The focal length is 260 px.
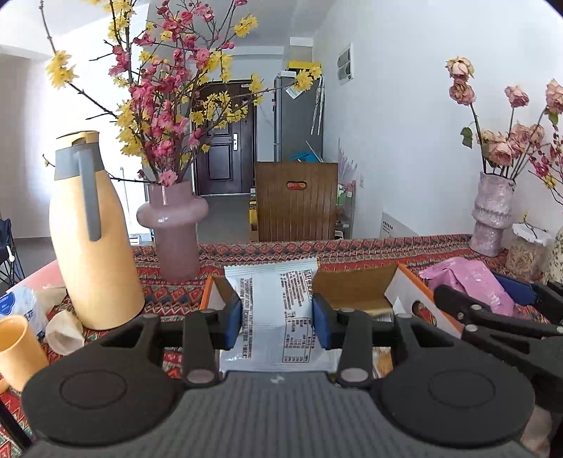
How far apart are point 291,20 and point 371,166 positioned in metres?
2.373

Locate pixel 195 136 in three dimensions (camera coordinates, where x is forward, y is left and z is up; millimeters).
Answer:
(410, 141, 168)

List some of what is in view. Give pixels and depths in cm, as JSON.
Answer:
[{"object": "patterned tablecloth", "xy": [369, 247], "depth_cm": 68.2}, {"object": "open box", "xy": [355, 289], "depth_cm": 43.2}, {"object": "dark door", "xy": [225, 155], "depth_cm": 456.8}, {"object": "white packet", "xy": [274, 310], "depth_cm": 12.9}]

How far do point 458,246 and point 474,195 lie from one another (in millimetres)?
316

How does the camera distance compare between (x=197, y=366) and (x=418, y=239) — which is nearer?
(x=197, y=366)

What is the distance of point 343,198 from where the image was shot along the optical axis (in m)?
1.991

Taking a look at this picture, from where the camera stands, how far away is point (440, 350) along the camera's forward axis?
62mm

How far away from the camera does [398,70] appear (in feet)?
3.944

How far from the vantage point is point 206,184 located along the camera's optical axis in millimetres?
4670

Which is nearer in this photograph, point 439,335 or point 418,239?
point 439,335

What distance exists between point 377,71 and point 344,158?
95.1 centimetres

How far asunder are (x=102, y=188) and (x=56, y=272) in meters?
0.366

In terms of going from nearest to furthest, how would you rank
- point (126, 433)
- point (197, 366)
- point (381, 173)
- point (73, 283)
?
1. point (126, 433)
2. point (197, 366)
3. point (73, 283)
4. point (381, 173)

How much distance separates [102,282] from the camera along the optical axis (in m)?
0.327

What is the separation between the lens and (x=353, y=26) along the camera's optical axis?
1642mm

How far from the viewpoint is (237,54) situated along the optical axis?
356.8 centimetres

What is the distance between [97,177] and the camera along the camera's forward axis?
1.028ft

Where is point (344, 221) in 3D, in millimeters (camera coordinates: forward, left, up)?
(2272, -582, 119)
